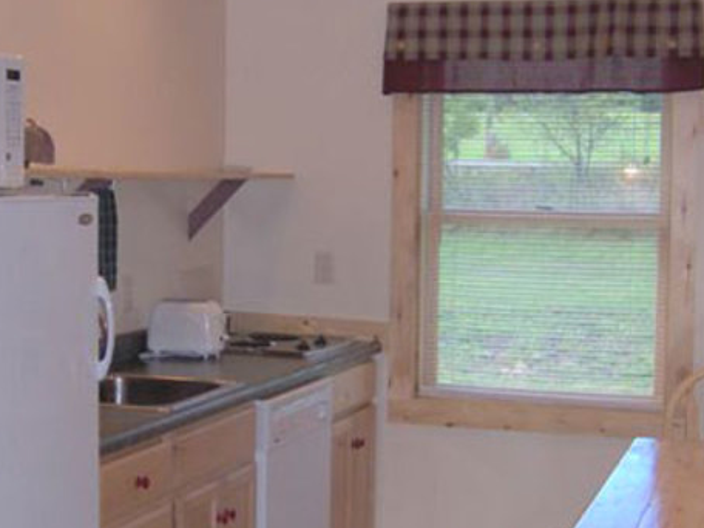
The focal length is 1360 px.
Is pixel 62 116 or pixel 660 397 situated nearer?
pixel 62 116

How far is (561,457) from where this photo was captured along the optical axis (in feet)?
16.7

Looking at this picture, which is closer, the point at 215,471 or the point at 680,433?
the point at 215,471

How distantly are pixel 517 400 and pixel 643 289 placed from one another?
607 millimetres

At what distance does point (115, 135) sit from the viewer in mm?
4410

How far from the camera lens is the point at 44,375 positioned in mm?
2816

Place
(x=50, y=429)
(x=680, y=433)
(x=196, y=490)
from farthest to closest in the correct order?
(x=680, y=433) → (x=196, y=490) → (x=50, y=429)

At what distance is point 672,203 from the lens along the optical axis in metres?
4.90

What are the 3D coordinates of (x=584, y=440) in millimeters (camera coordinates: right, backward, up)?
(849, -5052, -648)

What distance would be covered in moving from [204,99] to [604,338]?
1.74 m

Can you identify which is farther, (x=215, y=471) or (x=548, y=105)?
(x=548, y=105)

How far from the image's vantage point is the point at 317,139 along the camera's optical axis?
5.28 m

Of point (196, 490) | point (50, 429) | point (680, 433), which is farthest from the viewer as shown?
point (680, 433)

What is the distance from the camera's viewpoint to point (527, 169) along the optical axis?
511 centimetres

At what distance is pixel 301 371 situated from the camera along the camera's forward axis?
444 centimetres

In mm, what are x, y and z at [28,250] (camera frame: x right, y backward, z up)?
(-662, -2757, 27)

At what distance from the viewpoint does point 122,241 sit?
4573 millimetres

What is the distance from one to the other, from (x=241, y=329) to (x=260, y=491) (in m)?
1.33

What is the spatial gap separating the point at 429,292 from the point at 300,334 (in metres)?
0.53

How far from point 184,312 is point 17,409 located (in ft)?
6.22

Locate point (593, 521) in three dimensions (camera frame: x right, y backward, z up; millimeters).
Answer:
(523, -2993, -558)

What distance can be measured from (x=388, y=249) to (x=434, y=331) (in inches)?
14.2

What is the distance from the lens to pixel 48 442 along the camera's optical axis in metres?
2.84
